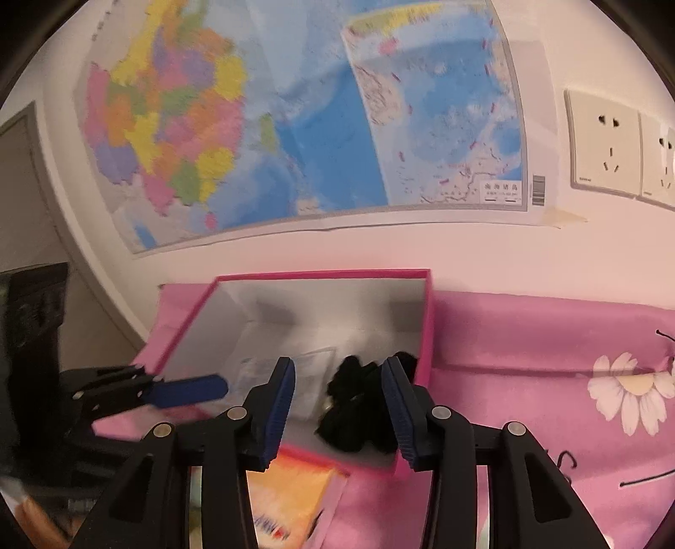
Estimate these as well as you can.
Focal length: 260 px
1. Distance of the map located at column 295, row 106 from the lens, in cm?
Its depth is about 19.4 cm.
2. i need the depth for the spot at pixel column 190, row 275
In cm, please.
Maybe 49.4 cm.
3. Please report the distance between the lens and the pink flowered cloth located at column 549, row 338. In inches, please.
That's 7.9 in.
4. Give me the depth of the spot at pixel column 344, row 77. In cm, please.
I'd estimate 16.3 cm.
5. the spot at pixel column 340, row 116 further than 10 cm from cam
yes
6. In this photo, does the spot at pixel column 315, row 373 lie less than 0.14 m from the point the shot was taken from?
no
